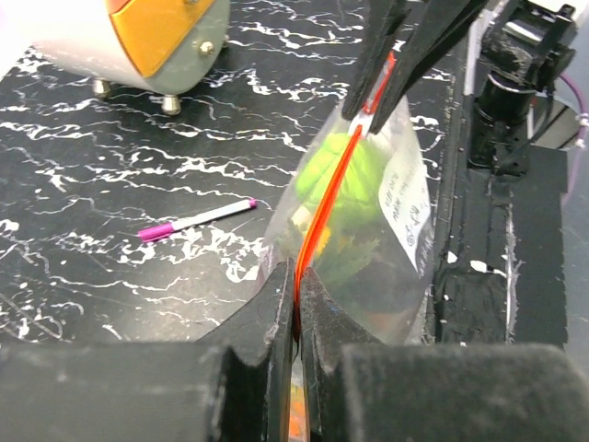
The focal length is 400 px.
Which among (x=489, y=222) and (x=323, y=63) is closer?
(x=489, y=222)

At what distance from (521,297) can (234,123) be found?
0.409 m

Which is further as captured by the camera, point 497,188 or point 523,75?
point 497,188

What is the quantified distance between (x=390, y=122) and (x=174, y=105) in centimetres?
41.4

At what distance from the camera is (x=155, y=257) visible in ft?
1.505

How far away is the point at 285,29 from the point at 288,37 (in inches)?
0.89

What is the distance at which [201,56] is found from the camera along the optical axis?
0.555m

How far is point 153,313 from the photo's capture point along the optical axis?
1.391ft

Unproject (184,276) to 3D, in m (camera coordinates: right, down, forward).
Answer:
(-0.122, 0.062, 0.442)

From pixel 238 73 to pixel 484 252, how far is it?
1.402ft

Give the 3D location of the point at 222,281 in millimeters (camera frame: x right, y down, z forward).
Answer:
(-79, 66, 436)

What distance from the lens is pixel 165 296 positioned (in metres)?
0.433

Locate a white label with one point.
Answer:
(402,198)

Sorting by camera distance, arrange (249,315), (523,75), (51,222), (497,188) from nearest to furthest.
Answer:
(249,315) → (523,75) → (497,188) → (51,222)

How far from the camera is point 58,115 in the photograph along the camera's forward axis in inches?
23.41

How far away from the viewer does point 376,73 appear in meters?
0.192

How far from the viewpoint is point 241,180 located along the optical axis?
503 millimetres

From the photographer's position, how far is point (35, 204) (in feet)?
1.688
